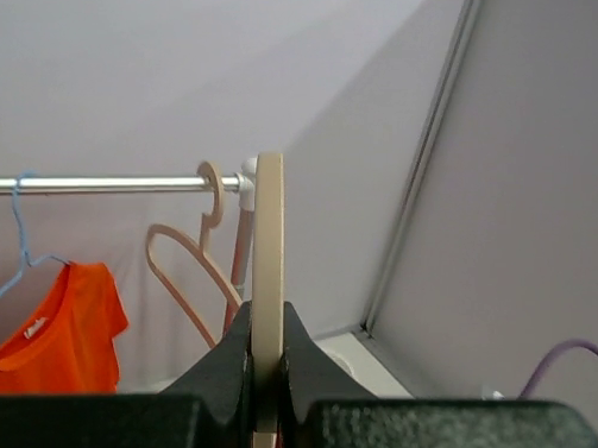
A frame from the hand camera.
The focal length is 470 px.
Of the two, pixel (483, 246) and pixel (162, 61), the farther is pixel (483, 246).
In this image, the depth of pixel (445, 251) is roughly 107 centimetres.
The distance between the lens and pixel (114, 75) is 64 centimetres.
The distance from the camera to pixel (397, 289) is 120 centimetres.
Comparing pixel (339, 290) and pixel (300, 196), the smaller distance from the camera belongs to pixel (300, 196).
